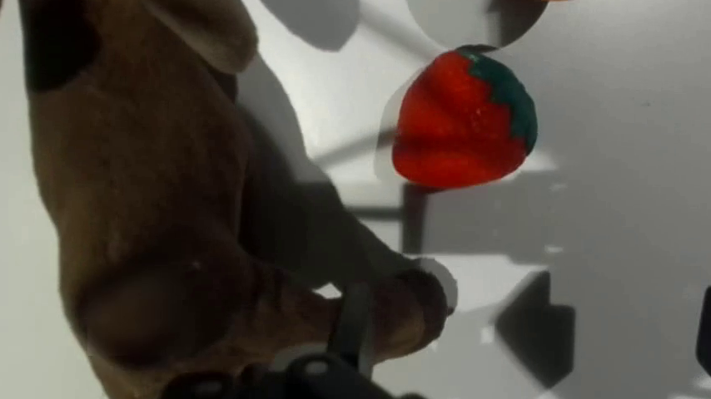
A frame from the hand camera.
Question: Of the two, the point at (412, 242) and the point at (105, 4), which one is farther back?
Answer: point at (412, 242)

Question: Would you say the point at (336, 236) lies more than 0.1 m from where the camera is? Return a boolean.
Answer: True

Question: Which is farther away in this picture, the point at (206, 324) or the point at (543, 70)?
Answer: point at (543, 70)

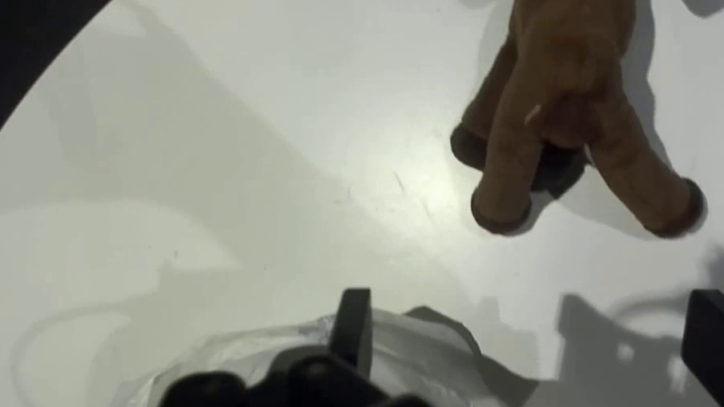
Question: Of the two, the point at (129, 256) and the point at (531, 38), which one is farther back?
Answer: point at (129, 256)

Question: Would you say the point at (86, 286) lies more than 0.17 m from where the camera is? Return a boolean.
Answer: True

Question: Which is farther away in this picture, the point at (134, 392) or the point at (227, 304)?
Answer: point at (227, 304)

